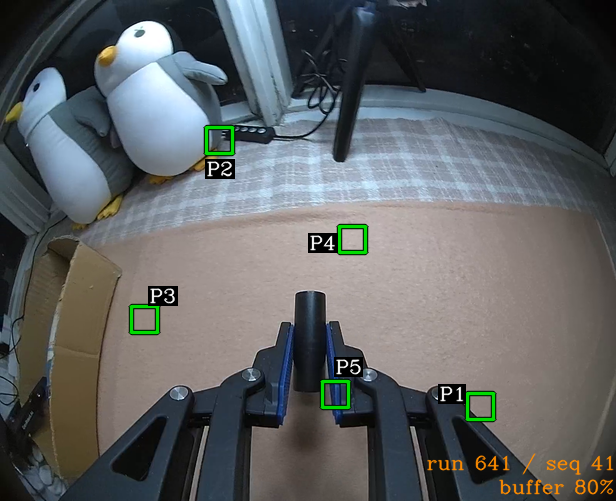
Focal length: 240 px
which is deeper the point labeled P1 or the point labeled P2 The point labeled P2.
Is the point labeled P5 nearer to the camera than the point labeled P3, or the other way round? The point labeled P5.
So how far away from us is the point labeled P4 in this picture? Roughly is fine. About 18 centimetres.
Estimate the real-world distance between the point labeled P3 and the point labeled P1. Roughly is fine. About 28 centimetres.
